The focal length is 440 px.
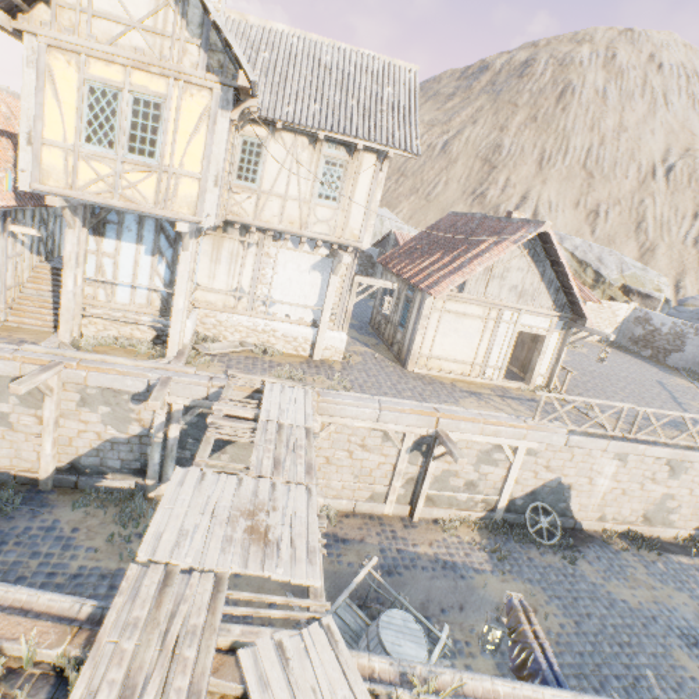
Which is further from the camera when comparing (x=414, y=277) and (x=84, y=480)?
(x=414, y=277)

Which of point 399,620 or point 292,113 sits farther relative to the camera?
point 292,113

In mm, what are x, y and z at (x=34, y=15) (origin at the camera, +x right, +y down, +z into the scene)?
(-6193, -6545, 8063)

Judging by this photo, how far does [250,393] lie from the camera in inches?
453

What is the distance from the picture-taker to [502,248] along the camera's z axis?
14642mm

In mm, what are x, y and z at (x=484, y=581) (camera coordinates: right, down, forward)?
(3443, 5937, 12041)

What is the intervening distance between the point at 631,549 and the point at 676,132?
75.4 m

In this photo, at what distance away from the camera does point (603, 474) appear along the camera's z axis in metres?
14.9

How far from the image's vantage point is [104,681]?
4357 mm

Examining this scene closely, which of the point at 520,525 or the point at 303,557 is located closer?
the point at 303,557

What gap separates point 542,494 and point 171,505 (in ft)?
39.3

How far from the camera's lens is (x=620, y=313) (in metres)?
31.9

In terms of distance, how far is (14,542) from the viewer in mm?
9595

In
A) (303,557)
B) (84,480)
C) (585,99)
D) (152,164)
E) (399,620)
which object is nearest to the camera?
(303,557)

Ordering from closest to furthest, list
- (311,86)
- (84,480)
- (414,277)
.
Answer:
(84,480) < (311,86) < (414,277)

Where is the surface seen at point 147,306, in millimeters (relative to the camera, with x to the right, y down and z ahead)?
(-5763, -1251, 12399)

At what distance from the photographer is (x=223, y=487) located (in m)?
7.44

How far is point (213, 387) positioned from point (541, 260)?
11.8 metres

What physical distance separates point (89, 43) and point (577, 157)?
69.3 m

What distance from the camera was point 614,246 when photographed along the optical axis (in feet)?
172

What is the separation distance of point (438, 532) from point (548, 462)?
410 centimetres

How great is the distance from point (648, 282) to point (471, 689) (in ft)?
126

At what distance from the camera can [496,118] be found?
71306 millimetres
